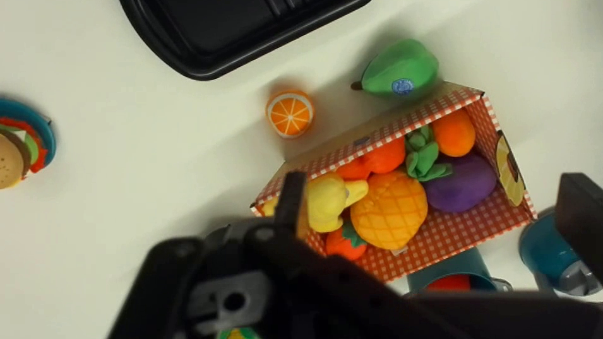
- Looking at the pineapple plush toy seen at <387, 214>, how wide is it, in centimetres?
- I'd estimate 7.1 cm.
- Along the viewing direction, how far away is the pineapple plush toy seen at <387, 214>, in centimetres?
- The pineapple plush toy seen at <387, 214> sits about 51.9 cm away.
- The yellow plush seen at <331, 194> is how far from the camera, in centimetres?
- Looks like 46.9 cm.
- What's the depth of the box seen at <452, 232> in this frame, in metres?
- Estimated at 0.548 m.
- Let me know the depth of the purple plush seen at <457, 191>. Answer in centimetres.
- It's about 52.7 cm away.
